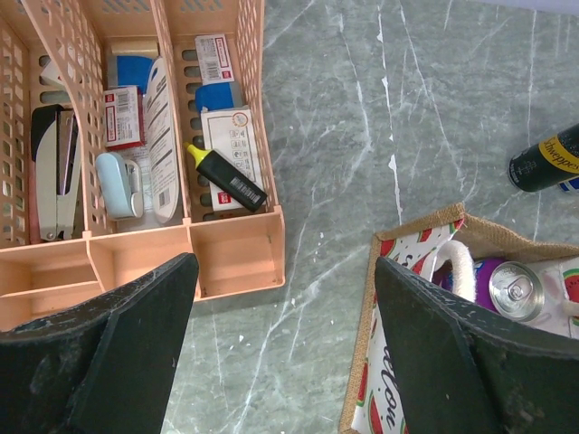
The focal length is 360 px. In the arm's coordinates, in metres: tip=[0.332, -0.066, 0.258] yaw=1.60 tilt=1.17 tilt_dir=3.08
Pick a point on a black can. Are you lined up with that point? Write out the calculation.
Black can: pixel (549, 163)
Spot straight below the gripper: (250, 300)
Error right in the picture ~ 0.343 m
Error up in the picture ~ 0.157 m
Picture right, in the arm's axes = (cos(yaw), sin(yaw)) = (cos(1.60), sin(1.60)) = (-0.029, 1.000)
Picture up, in the arm's axes = (-sin(yaw), cos(yaw)) = (-1.000, -0.029)
Move = error right * picture right + error up * picture up = 0.343 * (-0.029, 1.000) + 0.157 * (-1.000, -0.029) = (-0.167, 0.338) m
New position = tip + move = (0.332, -0.066) + (-0.167, 0.338) = (0.165, 0.272) m
Length of the move = sqrt((-0.167)**2 + 0.338**2) = 0.377 m
Lined up (within 0.02 m)? 0.377 >= 0.02, so no
